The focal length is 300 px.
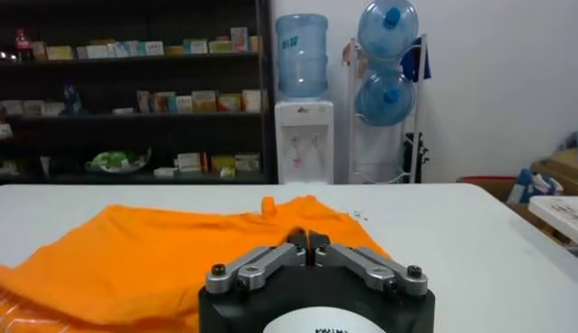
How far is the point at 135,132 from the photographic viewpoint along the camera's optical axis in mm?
1942

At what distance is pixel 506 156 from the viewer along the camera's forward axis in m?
1.859

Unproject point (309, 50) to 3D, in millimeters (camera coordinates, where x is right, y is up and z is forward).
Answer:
(84, 576, 1449)

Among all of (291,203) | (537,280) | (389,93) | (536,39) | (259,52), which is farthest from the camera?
(536,39)

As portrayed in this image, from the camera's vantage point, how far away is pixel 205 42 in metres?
1.624

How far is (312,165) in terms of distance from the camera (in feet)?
5.227

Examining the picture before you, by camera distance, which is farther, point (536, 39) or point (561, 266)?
point (536, 39)

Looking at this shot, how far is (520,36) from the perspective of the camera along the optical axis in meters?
1.651

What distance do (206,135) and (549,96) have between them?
209.2cm

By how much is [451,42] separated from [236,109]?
1304 mm

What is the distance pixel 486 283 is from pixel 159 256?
0.446m

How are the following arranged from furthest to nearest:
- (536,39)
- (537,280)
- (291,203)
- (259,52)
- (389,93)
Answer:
(536,39) > (259,52) > (389,93) > (291,203) > (537,280)

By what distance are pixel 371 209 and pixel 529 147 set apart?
1.851 meters

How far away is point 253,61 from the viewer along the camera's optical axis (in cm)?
177.2

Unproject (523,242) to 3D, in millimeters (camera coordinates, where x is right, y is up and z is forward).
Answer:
(343, -111, 436)

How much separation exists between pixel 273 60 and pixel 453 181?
1395 millimetres

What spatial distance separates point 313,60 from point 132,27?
1144mm

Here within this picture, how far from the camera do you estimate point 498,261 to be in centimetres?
40.1

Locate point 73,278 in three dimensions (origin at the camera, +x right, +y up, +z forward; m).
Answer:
(-0.296, -0.149, 0.397)

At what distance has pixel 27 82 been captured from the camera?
1.909 meters

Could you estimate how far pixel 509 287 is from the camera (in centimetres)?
35.4

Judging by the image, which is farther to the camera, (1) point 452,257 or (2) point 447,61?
(2) point 447,61

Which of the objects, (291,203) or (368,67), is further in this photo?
(368,67)
